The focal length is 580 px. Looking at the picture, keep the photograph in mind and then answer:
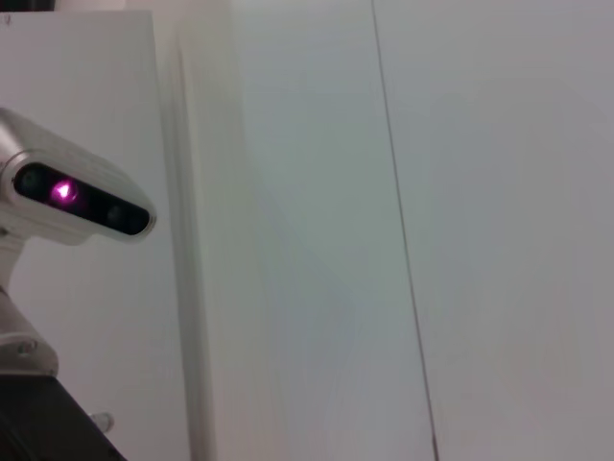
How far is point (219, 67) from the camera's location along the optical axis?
91.2 centimetres

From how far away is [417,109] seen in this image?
0.513m

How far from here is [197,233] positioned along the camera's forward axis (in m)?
1.056

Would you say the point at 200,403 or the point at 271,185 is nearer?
the point at 271,185

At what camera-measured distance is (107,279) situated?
1046 millimetres

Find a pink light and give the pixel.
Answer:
(62, 192)

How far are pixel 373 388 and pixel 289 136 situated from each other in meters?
0.319

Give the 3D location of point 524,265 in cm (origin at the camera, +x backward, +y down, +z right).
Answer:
(-42.9, 2.4, 15.5)

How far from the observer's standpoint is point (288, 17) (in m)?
0.707

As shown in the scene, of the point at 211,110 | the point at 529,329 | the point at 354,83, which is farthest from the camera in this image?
the point at 211,110

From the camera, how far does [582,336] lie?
395 mm

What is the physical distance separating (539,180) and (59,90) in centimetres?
91.8

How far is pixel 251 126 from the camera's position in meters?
0.820

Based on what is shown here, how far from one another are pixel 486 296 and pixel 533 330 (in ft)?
0.156

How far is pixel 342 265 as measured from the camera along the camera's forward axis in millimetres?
638

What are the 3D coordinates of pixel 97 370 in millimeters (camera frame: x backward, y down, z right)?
(-1025, 241, -378)

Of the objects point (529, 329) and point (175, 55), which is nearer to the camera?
point (529, 329)

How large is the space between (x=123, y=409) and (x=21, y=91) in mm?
591
